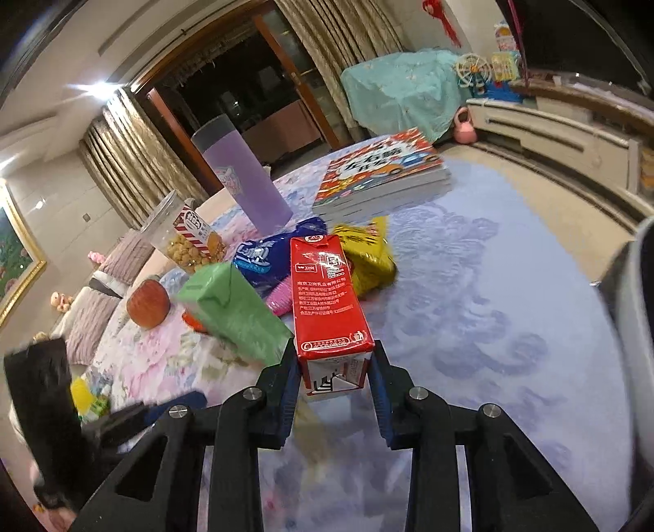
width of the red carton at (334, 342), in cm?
The physical width of the red carton at (334, 342) comes out to 3.0 cm.
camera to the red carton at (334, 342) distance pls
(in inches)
From the lens, the red carton at (334, 342) is about 4.0 in away.
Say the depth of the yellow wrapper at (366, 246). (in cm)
From the viewpoint of this photo, the yellow wrapper at (366, 246) is 17.0 cm away.
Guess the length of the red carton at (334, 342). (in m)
The overall length of the red carton at (334, 342) works out to 0.089 m.
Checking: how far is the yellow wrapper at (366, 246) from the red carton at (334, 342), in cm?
Measured point to point, the yellow wrapper at (366, 246) and the red carton at (334, 342) are 8.7 cm apart.
